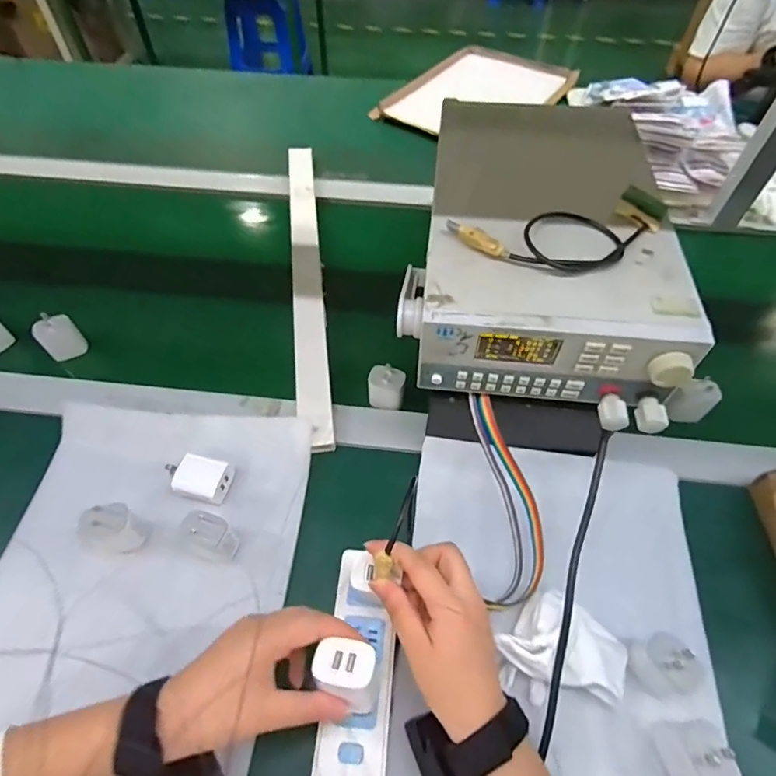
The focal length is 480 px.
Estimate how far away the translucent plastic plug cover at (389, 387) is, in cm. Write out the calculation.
Edge pixels: (387, 364), (387, 410)
True size ~ 5.3 cm
Apparent size = 410 - 364 = 46 px
Depth = focal length * true size / apparent size = 480 * 5.3 / 46 = 55.3 cm
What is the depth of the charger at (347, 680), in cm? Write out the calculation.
Edge pixels: (351, 638), (351, 713)
True size ~ 5.2 cm
Apparent size = 713 - 638 = 75 px
Depth = focal length * true size / apparent size = 480 * 5.2 / 75 = 33.3 cm
